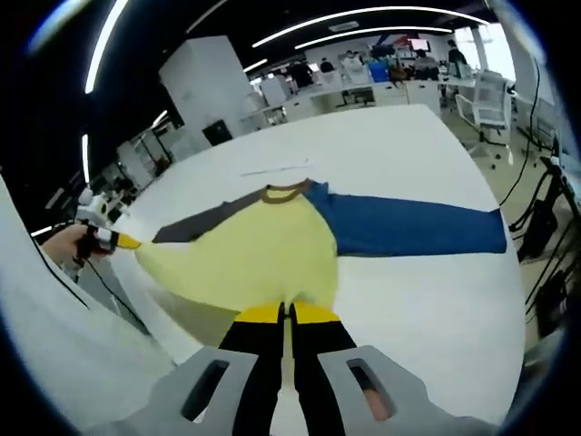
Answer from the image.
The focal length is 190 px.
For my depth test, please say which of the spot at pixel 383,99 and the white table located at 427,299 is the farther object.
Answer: The spot at pixel 383,99.
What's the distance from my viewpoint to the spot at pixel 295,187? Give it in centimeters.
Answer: 46.0 centimetres.
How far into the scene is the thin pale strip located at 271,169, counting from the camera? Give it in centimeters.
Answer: 60.9 centimetres.
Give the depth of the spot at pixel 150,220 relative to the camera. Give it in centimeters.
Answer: 78.4 centimetres.
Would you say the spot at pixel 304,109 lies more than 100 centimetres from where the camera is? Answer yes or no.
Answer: Yes.
